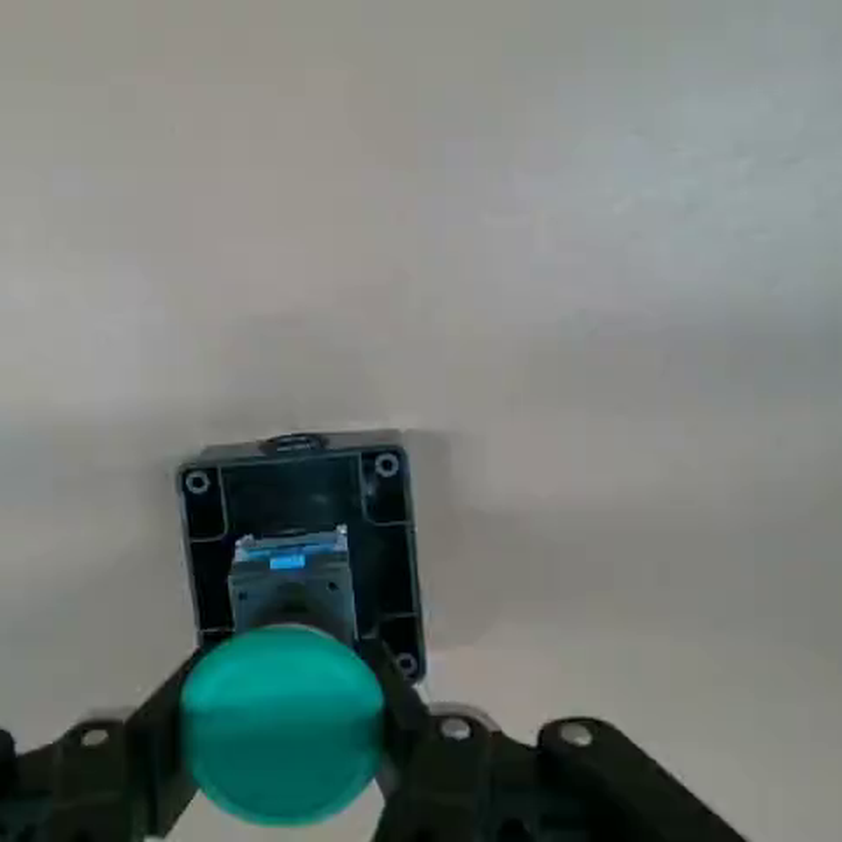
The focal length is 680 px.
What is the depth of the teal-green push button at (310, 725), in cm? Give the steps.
Actual span ~ 3.7 cm
Edge pixels: (183, 725), (381, 725)
Apparent span = 381 - 183 = 198 px
Depth = focal length * actual span / apparent span = 680 * 3.7 / 198 = 12.7 cm
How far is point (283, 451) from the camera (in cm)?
21.3
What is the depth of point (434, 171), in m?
0.224
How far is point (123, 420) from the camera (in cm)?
24.1
